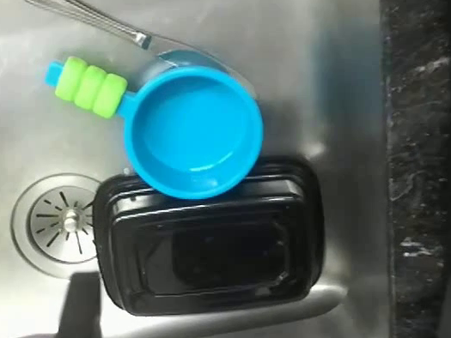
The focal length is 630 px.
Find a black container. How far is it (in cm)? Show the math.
Position in the image: (222, 253)
Endpoints: (97, 252), (322, 225)
Apparent size = sqrt((322 - 97)^2 + (252 - 225)^2) = 227 px
Real size ≈ 21.3 cm
Distance from the camera = focal length * real size / apparent size = 630 * 21.3 / 227 = 59.1 cm
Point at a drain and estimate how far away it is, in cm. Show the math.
Position in the image: (53, 208)
Endpoints: (12, 224), (92, 226)
Apparent size = sqrt((92 - 12)^2 + (226 - 224)^2) = 80 px
Real size ≈ 7.8 cm
Distance from the camera = focal length * real size / apparent size = 630 * 7.8 / 80 = 61.4 cm
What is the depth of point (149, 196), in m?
0.570
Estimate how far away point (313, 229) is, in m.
0.582
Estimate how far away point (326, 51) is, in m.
0.536
